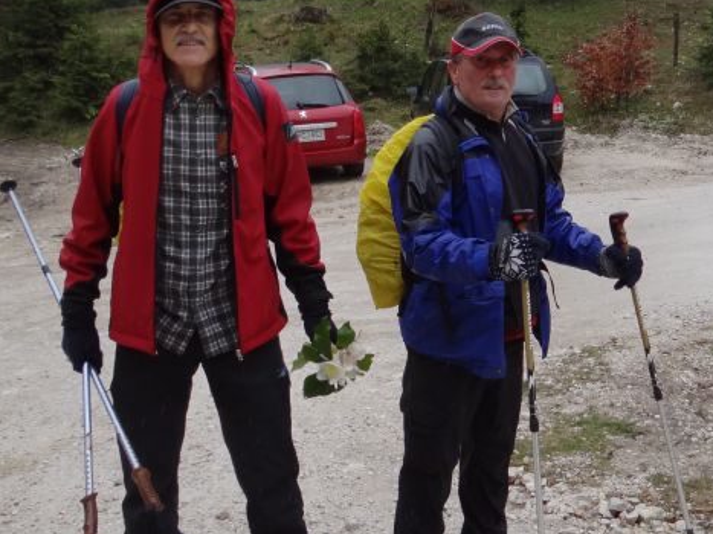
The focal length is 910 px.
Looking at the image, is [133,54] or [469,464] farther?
[133,54]

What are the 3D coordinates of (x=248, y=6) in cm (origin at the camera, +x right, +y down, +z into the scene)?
(-312, -759, 2663)

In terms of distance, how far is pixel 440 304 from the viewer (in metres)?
3.08

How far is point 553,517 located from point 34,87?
16.5m

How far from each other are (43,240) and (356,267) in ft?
14.2

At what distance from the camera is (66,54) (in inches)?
710

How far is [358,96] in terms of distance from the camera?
725 inches

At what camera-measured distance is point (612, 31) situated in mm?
17209

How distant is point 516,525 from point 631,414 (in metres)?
1.26

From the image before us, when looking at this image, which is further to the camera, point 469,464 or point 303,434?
point 303,434

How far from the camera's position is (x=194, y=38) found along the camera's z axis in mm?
3059

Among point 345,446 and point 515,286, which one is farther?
point 345,446

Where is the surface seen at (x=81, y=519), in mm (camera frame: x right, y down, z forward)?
(-1206, 1120, 4495)

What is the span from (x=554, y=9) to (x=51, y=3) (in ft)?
38.6

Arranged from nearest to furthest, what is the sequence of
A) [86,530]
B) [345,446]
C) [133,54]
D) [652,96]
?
[86,530] → [345,446] → [652,96] → [133,54]

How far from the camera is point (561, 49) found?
20029 mm

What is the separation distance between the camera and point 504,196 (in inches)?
122

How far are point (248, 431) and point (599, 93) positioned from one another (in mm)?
14150

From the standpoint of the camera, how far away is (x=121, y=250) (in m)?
3.17

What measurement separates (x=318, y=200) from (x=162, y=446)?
8.98 meters

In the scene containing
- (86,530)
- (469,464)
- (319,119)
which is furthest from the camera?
(319,119)

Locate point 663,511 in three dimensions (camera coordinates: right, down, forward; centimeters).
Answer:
(135, 108, 397)

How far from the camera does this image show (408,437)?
10.8 ft
